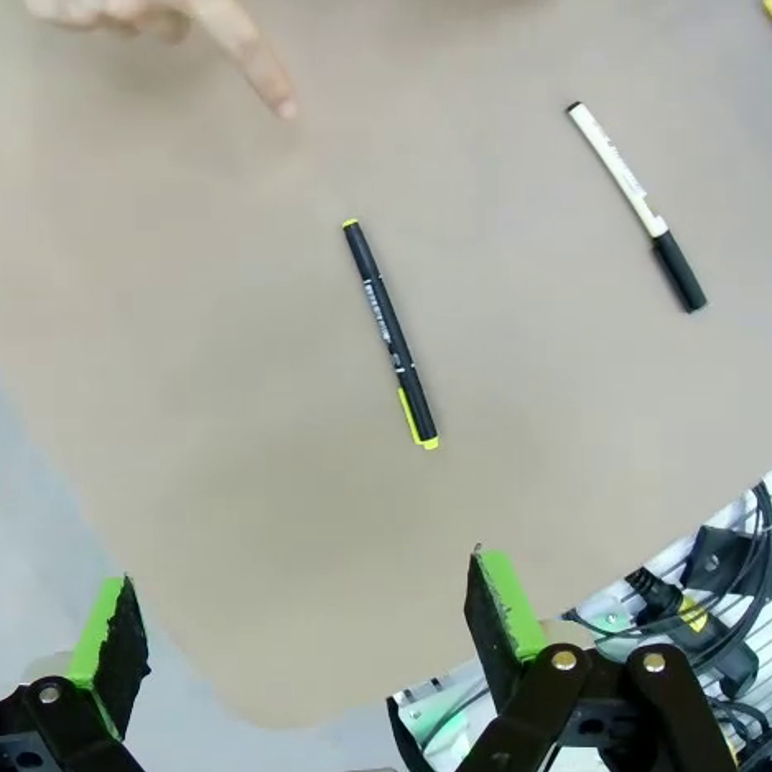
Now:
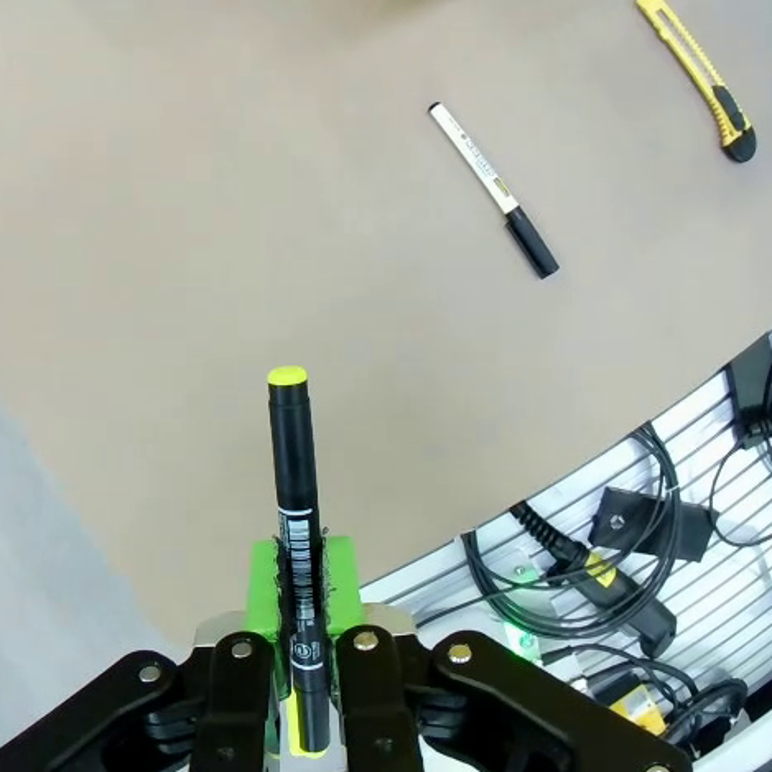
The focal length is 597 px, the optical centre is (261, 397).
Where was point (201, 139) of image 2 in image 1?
[292, 131]
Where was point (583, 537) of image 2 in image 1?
[675, 579]
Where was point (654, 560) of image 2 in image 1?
[741, 599]
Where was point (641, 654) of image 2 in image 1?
[720, 694]
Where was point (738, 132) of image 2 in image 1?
out of view
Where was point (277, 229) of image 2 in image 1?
[390, 246]
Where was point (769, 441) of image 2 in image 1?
out of view
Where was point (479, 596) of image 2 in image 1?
hidden
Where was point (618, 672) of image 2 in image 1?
hidden
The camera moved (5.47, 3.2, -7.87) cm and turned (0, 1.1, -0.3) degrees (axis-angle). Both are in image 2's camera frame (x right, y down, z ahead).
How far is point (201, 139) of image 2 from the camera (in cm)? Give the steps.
In image 1: (292, 131)
Lens distortion: too large to triangulate
Depth ≈ 39.3 cm
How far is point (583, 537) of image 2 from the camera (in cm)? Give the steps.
In image 1: (675, 579)
Lens distortion: too large to triangulate
Depth ≈ 53.3 cm
